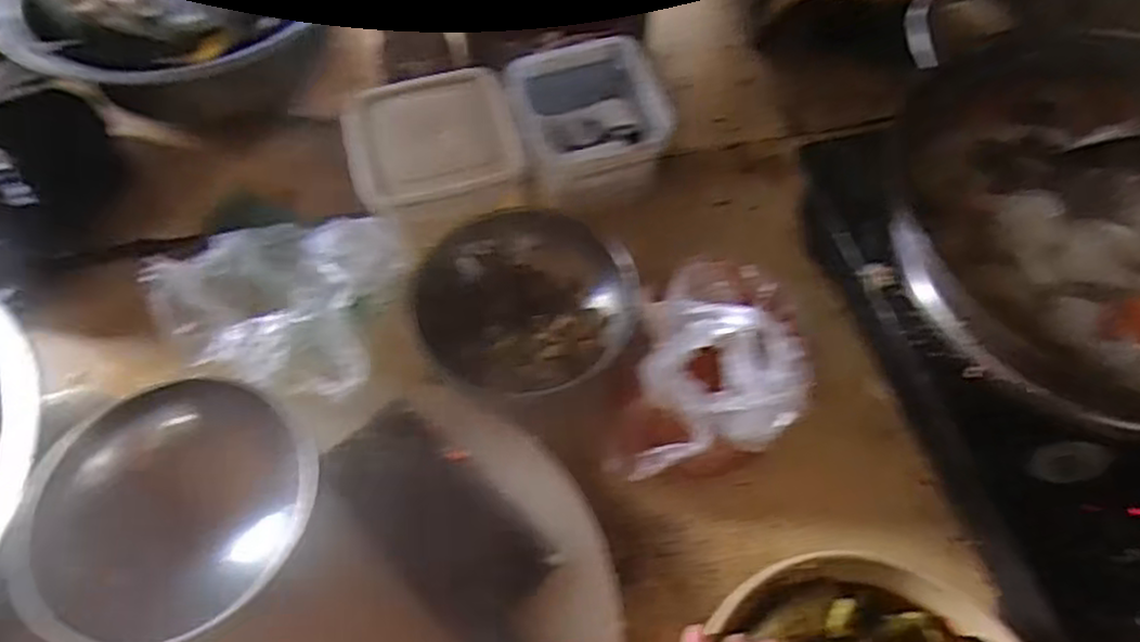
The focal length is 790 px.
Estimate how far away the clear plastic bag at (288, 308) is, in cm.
61.9
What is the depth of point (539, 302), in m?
0.597
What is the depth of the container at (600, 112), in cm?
68.9
